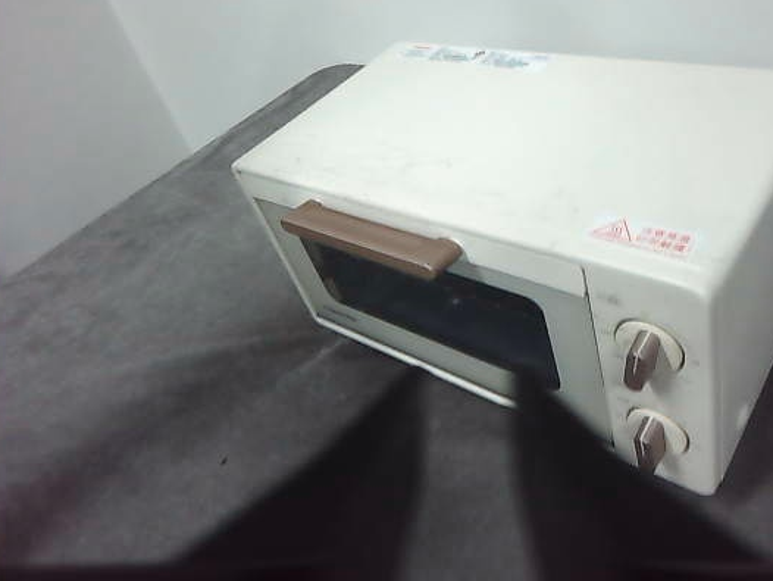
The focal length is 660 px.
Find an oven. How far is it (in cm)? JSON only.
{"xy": [570, 168], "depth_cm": 39.3}
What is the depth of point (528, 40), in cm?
85.1
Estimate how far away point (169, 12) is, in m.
1.232
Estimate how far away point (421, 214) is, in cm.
39.8
